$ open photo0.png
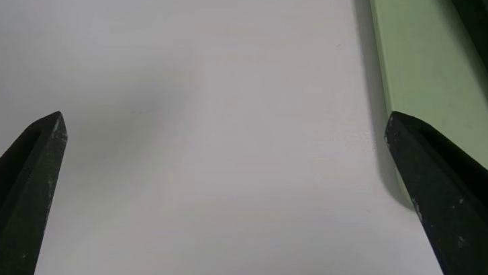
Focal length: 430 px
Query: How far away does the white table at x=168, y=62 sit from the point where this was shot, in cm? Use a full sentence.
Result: The camera's distance to the white table at x=168, y=62 comes out to 27.9 centimetres.
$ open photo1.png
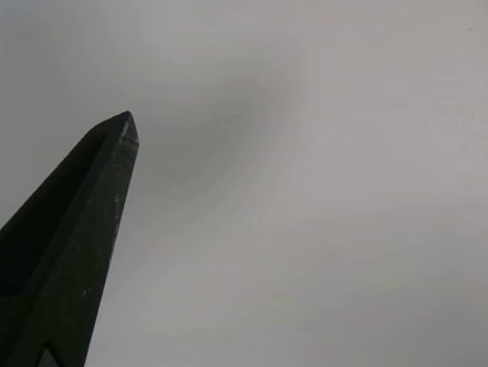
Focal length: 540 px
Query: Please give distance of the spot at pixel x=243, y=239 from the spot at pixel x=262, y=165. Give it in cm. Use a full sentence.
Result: The segment joining the spot at pixel x=243, y=239 and the spot at pixel x=262, y=165 has a length of 3.9 centimetres.
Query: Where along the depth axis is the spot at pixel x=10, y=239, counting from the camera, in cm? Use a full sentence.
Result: The picture puts the spot at pixel x=10, y=239 at a depth of 8.4 centimetres.
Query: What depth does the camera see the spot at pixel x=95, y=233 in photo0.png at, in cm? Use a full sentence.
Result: The spot at pixel x=95, y=233 in photo0.png lies at roughly 27.1 centimetres from the camera.
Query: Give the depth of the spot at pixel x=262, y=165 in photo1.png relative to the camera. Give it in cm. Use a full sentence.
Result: From the lens, the spot at pixel x=262, y=165 in photo1.png is about 28.0 centimetres away.
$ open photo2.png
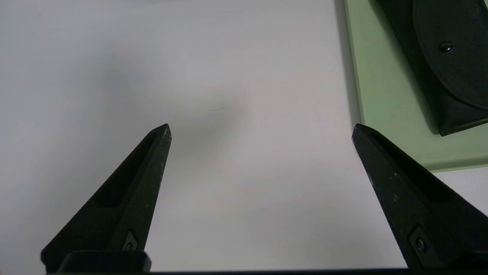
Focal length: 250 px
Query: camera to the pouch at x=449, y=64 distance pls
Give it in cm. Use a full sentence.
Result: In camera coordinates, the pouch at x=449, y=64 has a depth of 22.5 centimetres.
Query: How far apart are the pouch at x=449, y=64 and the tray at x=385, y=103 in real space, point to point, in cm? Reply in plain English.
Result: Straight-line distance, the pouch at x=449, y=64 to the tray at x=385, y=103: 6.1 centimetres.
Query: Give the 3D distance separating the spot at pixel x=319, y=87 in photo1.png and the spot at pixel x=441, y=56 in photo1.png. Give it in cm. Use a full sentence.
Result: The vector from the spot at pixel x=319, y=87 in photo1.png to the spot at pixel x=441, y=56 in photo1.png has a length of 6.4 centimetres.
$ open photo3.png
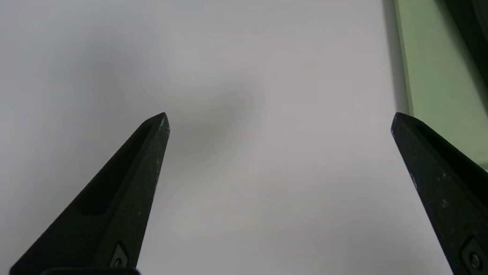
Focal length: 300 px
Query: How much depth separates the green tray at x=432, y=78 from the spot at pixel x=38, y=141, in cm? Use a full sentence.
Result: The spot at pixel x=38, y=141 sits deeper in the scene than the green tray at x=432, y=78, by 4.3 centimetres.
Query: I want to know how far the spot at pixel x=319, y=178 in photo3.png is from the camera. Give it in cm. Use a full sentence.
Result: The camera sees the spot at pixel x=319, y=178 in photo3.png at a depth of 26.9 centimetres.
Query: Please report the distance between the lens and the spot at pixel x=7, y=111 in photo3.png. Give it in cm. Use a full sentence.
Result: The scene depth at the spot at pixel x=7, y=111 in photo3.png is 30.8 centimetres.
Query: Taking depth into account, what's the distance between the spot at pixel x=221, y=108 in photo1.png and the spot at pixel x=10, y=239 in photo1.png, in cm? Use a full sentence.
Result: A string stretched from the spot at pixel x=221, y=108 in photo1.png to the spot at pixel x=10, y=239 in photo1.png would measure 20.6 centimetres.
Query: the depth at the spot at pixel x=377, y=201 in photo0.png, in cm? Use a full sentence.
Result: The spot at pixel x=377, y=201 in photo0.png is at a depth of 28.0 centimetres.
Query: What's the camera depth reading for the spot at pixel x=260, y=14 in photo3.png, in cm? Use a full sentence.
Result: Along the camera's viewing axis, the spot at pixel x=260, y=14 in photo3.png is 28.2 centimetres out.
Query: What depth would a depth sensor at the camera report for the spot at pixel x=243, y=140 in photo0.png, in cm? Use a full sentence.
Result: From the lens, the spot at pixel x=243, y=140 in photo0.png is about 27.8 centimetres away.
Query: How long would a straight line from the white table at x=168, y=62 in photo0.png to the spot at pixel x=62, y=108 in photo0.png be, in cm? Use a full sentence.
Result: As the crow flies, the white table at x=168, y=62 in photo0.png to the spot at pixel x=62, y=108 in photo0.png is 7.6 centimetres.
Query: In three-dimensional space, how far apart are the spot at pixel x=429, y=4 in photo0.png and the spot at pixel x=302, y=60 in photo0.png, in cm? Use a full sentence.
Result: Going straight from the spot at pixel x=429, y=4 in photo0.png to the spot at pixel x=302, y=60 in photo0.png covers 8.7 centimetres.
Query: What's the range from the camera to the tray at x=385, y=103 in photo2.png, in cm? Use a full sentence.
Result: By my estimate, the tray at x=385, y=103 in photo2.png is 25.7 centimetres from the camera.
